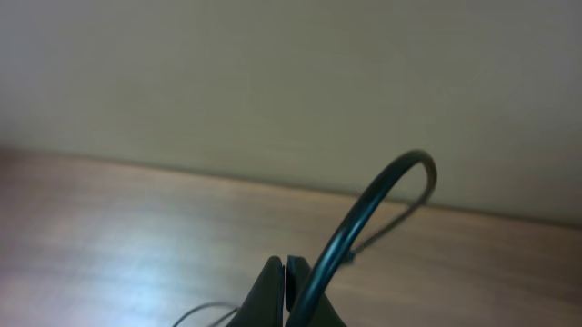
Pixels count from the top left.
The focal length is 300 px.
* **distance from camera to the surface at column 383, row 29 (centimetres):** 31.4
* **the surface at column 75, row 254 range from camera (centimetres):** 54.8
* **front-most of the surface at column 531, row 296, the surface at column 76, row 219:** surface at column 531, row 296
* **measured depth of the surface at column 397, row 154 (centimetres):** 47.8
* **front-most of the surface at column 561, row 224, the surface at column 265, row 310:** surface at column 265, row 310
